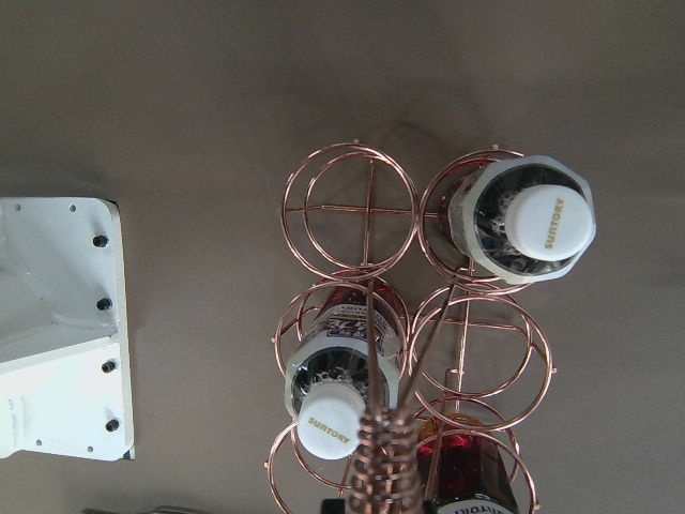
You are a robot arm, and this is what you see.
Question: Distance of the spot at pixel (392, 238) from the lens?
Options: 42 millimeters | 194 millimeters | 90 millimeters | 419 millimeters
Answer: 419 millimeters

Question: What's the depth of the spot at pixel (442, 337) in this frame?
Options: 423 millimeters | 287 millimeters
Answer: 423 millimeters

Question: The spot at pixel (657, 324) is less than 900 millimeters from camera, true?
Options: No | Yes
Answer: Yes

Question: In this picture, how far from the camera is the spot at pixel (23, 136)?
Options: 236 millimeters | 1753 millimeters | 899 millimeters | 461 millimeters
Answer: 461 millimeters

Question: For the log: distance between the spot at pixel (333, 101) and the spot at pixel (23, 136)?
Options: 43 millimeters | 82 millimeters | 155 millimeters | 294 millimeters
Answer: 294 millimeters

